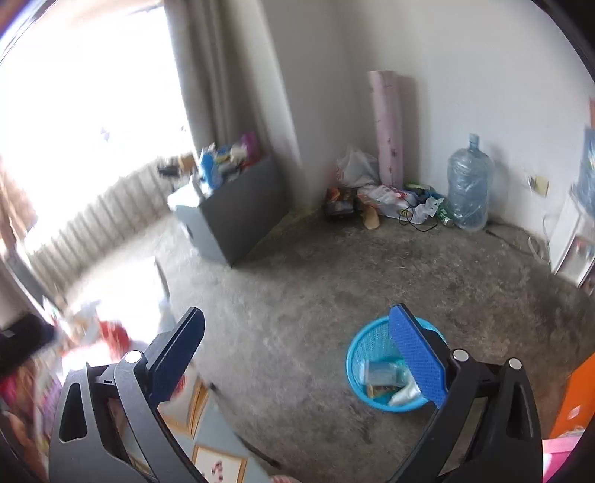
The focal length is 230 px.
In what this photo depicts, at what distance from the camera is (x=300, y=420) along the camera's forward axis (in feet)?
1.815

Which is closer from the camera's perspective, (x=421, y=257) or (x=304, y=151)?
(x=421, y=257)

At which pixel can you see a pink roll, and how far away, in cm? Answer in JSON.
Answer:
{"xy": [387, 126], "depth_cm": 110.0}

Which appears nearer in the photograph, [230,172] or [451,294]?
[451,294]

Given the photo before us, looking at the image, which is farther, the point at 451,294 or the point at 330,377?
the point at 451,294

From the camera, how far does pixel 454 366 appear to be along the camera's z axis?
6.2cm

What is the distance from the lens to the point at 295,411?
579 mm

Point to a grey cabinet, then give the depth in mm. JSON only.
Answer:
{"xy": [238, 212], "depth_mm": 1142}

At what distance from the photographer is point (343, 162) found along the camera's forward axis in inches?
52.91

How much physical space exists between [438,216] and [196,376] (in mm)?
1266

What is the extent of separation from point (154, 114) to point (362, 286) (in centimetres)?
235.3

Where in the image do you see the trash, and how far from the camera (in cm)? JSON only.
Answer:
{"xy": [387, 379], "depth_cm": 52.6}

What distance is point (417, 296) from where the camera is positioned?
2.600 ft

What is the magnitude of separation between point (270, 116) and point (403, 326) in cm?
139.8

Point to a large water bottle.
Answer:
(469,186)

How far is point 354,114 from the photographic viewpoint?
52.67 inches

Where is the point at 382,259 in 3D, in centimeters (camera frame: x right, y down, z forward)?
(39.7, 6.2, 99.4)

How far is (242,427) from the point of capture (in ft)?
1.821

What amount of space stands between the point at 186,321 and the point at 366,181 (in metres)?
1.411

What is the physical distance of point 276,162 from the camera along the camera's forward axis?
1.428 m

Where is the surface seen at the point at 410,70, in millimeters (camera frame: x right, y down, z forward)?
(669, -1016, 909)
